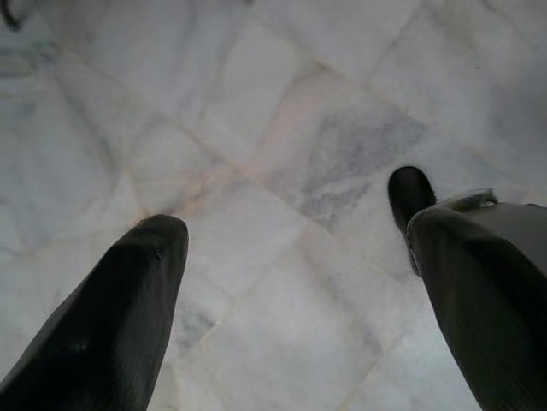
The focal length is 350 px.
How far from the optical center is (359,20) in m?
0.596

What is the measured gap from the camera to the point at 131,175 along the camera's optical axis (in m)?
0.770

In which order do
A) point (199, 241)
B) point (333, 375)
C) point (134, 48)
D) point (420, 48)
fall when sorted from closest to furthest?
1. point (420, 48)
2. point (333, 375)
3. point (199, 241)
4. point (134, 48)

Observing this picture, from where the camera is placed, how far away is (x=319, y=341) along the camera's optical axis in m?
0.641

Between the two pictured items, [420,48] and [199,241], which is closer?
[420,48]

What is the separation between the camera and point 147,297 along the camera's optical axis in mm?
68

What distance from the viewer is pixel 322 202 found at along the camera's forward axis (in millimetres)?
629

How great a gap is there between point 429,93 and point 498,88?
0.102 metres

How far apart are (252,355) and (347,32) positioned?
62.9 centimetres

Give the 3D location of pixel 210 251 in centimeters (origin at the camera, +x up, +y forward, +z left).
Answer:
(-9.1, 69.6, 13.4)

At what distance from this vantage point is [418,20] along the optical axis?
0.572 metres

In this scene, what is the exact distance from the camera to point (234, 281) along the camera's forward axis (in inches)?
26.93

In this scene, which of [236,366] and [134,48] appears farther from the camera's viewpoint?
[134,48]

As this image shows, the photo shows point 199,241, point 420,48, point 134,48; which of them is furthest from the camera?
point 134,48

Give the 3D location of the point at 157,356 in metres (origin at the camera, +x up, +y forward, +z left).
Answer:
(-0.034, 0.077, 0.027)

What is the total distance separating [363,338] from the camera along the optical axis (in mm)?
618

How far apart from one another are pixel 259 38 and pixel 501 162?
472 millimetres

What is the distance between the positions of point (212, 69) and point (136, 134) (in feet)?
0.766

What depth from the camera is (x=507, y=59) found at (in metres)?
0.540

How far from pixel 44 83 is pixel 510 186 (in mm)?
1038

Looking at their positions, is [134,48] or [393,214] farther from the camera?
[134,48]

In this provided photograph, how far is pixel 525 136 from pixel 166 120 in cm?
66.1

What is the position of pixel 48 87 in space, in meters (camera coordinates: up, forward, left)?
(0.294, 0.854, 0.570)
